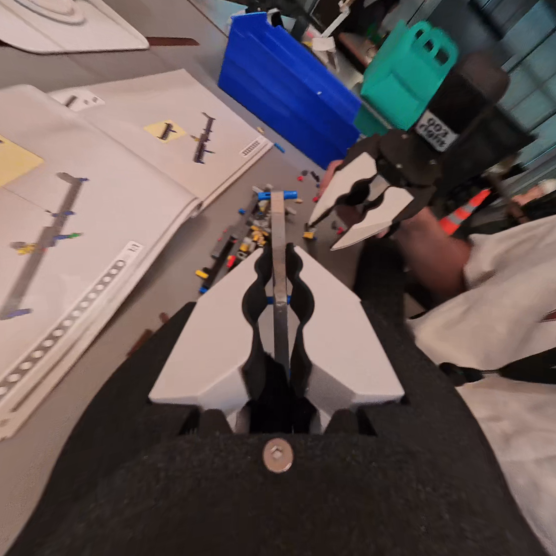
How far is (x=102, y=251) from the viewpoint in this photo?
0.21 m

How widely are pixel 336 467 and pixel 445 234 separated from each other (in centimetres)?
48.5

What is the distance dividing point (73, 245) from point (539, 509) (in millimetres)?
469

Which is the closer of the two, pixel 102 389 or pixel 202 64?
pixel 102 389

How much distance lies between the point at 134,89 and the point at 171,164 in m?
0.14

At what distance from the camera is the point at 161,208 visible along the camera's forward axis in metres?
0.25

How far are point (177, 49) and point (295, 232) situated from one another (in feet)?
1.39

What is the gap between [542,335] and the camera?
0.30 meters

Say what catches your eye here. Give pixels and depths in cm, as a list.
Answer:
- open paper manual (88, 206): 22.5 cm
- table (163, 291): 23.5 cm
- part-built chassis (224, 254): 28.3 cm
- long flat grey beam (278, 226): 14.9 cm

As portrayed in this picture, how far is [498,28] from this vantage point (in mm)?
4378

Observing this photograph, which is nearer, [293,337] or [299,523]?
[299,523]

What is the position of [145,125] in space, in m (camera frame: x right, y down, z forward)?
(-0.166, -0.193, 0.323)

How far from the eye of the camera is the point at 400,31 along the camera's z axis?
1068 mm

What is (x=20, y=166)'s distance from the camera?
216mm

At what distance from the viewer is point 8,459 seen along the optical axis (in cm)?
14.2

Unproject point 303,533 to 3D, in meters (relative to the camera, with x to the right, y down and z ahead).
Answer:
(0.004, 0.041, 0.040)

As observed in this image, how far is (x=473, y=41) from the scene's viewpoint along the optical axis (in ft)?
14.69

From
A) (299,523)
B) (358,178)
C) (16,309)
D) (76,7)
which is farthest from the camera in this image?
(76,7)
